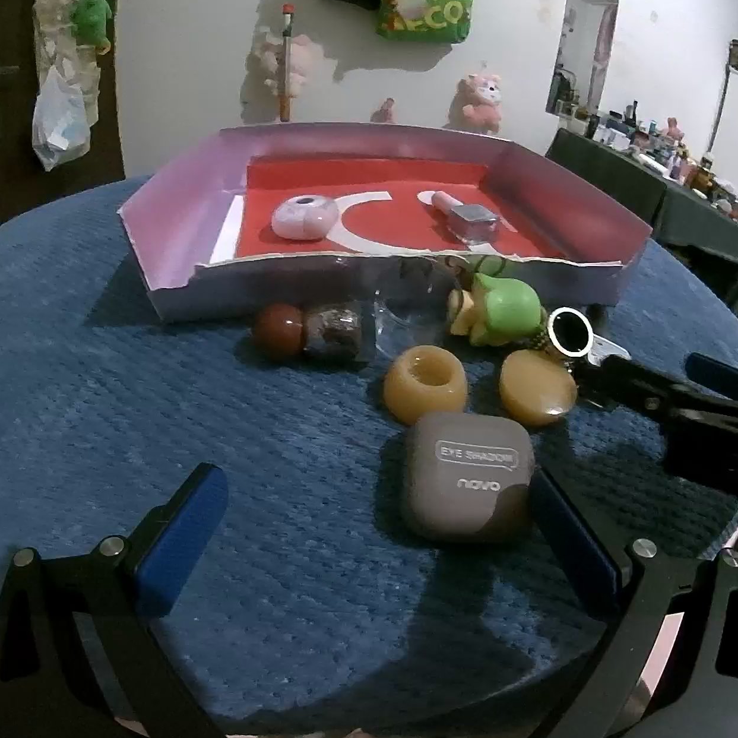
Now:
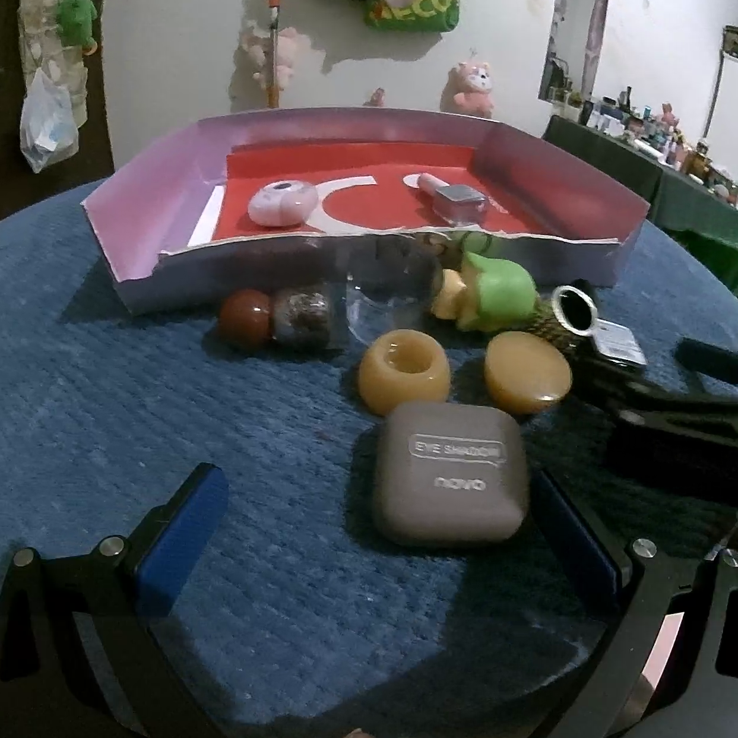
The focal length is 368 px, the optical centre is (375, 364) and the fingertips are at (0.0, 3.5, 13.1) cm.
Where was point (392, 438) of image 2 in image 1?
[417, 444]
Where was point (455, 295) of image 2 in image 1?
[466, 312]
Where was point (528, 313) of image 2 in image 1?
[534, 329]
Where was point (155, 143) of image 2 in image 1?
[183, 153]
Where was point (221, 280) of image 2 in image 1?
[254, 293]
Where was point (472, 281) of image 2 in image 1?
[482, 298]
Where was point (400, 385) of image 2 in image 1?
[424, 397]
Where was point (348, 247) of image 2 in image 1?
[375, 267]
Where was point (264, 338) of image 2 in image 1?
[297, 350]
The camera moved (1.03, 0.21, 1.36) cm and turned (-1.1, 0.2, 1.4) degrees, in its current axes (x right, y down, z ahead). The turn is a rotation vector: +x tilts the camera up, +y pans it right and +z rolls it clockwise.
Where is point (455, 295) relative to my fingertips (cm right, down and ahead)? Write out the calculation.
Same point in image 1: (466, 312)
Lens distortion: small
Corrected for the turn = (466, 312) rotated by (1.1, -0.2, -1.4) degrees = (464, 303)
Disparity in x = 464 - 455 = 9 px, too small to triangulate
Depth ≈ 15.6 cm
Right of the camera = (x - centre x) × depth / focal length = (455 - 375) × 15.6 / 368 = 3.4 cm
Down from the camera = (y - centre y) × depth / focal length = (295 - 364) × 15.6 / 368 = -2.9 cm
From the fingertips = (right, down, depth) - fingertips = (3.4, -2.9, 15.6) - (0.0, 3.5, 13.1) = (3.4, -6.4, 2.5) cm
If I closed now, would that point be between the fingertips? no
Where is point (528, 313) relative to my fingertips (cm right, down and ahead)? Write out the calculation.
Same point in image 1: (534, 329)
Lens distortion: small
Corrected for the turn = (534, 329) rotated by (1.1, -0.2, -1.4) degrees = (532, 318)
Disparity in y = 318 - 313 = 5 px, too small to triangulate
Depth ≈ 15.5 cm
Right of the camera ≈ 6.9 cm
Down from the camera ≈ -2.3 cm
From the fingertips = (right, down, depth) - fingertips = (6.9, -2.3, 15.5) - (0.0, 3.5, 13.1) = (6.9, -5.8, 2.4) cm
If I closed now, would that point be between the fingertips? no
